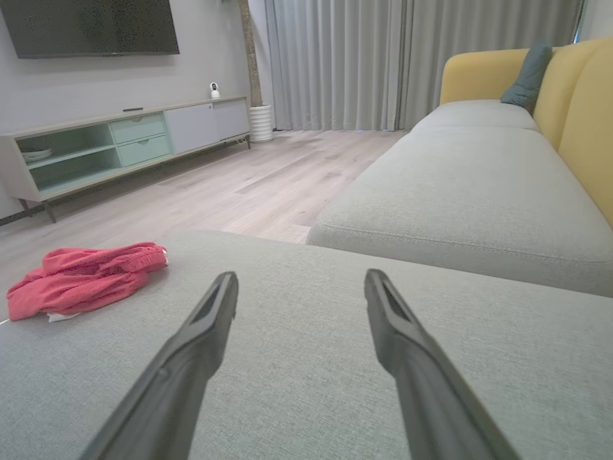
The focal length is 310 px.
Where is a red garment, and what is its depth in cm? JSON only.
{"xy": [84, 278], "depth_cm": 39.4}
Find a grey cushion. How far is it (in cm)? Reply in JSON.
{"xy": [581, 365], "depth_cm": 24.9}
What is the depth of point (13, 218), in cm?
191.8
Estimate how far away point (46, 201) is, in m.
1.776
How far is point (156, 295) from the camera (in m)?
0.406
